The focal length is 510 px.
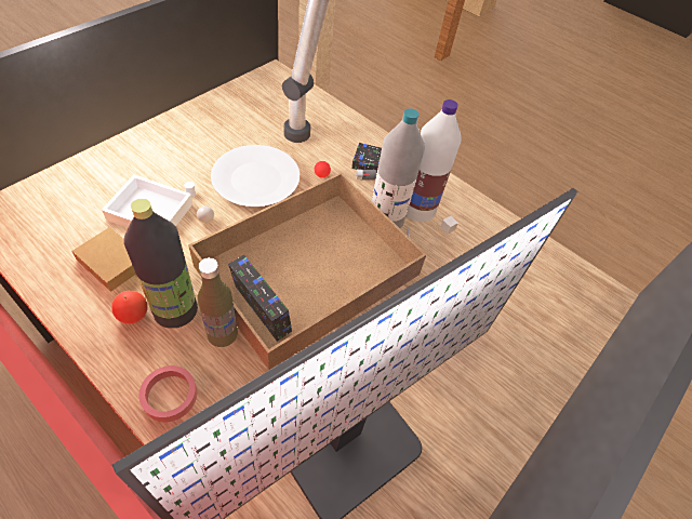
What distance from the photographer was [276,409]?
507 mm

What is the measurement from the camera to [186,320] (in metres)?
1.010

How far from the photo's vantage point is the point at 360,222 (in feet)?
4.013

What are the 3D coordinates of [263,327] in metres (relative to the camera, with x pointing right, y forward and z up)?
(-0.167, 1.029, -0.137)

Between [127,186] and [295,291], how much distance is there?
477 mm

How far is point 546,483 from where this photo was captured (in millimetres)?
660

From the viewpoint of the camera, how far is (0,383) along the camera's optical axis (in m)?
1.513

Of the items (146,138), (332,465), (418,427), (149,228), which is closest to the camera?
(149,228)

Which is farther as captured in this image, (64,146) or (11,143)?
(64,146)

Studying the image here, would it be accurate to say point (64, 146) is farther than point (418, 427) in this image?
Yes

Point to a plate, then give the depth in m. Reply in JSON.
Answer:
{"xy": [255, 175], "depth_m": 1.283}

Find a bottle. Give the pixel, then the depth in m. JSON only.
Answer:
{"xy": [435, 162], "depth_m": 1.093}

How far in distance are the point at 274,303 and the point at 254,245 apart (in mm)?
235

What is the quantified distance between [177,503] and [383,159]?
756mm

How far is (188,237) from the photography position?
115.1 centimetres

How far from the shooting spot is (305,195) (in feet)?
3.869

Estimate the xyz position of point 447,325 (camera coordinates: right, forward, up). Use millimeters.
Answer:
(139, 697, -91)

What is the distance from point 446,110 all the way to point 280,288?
0.501 m

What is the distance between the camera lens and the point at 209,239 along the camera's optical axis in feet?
3.505
